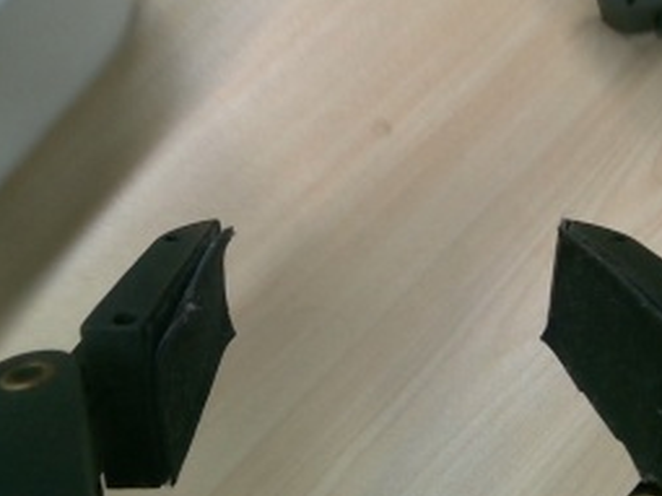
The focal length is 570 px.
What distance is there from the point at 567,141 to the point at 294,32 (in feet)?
0.329

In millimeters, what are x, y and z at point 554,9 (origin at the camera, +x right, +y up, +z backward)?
(78, 83, -192)

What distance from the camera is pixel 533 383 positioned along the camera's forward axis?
7.60 inches

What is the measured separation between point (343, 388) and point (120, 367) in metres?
0.121

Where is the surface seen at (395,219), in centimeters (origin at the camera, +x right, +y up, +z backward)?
(2.1, 0.9, -18.3)

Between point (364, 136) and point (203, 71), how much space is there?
0.177 ft

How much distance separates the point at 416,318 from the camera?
0.185 m

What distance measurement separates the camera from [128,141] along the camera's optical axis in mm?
167

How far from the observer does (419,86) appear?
183 millimetres

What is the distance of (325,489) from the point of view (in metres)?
0.181

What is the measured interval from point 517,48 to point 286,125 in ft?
0.278

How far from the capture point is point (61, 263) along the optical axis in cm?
16.5

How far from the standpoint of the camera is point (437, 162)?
18.5cm

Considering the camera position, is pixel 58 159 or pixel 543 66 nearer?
pixel 58 159

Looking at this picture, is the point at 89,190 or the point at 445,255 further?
the point at 445,255

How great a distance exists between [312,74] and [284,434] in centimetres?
11.4

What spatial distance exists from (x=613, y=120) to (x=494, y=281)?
0.073 metres

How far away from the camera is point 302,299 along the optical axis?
17.8cm

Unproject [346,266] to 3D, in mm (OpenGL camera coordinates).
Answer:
(5, -6, -180)

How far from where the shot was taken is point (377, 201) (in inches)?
7.16
